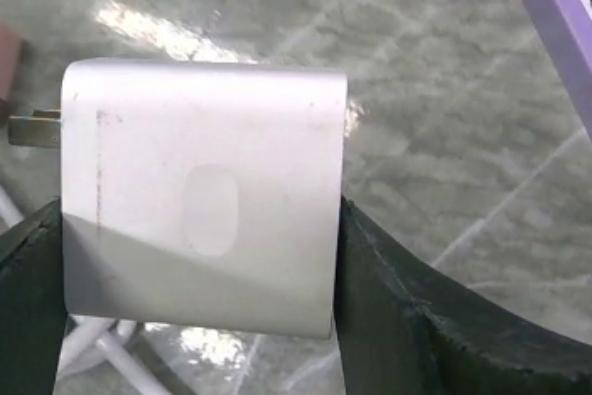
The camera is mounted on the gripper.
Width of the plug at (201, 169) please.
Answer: about 5.4 cm
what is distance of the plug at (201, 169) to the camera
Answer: about 12.6 cm
